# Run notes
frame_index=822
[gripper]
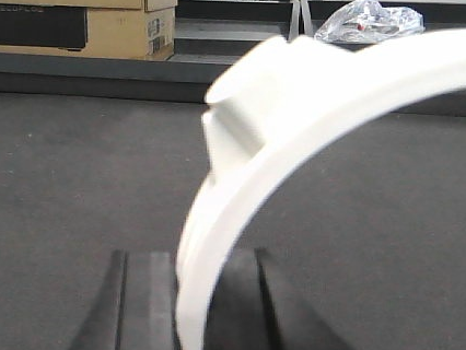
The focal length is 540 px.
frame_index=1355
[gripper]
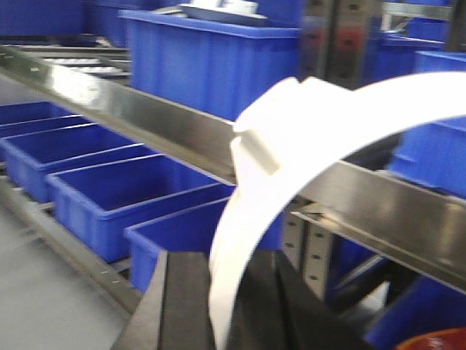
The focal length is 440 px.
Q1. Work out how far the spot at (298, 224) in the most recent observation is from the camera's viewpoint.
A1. 0.770 m

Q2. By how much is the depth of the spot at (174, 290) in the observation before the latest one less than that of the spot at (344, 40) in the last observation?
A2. 0.579 m

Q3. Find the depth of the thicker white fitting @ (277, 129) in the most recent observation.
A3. 0.099 m

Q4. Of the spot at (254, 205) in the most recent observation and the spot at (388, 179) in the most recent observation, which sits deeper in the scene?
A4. the spot at (388, 179) in the most recent observation

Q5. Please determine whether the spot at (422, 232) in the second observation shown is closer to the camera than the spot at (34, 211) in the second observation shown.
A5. yes

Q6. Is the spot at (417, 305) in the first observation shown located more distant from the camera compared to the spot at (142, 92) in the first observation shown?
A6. no

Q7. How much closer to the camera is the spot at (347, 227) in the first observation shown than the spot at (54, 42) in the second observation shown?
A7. 0.746 m

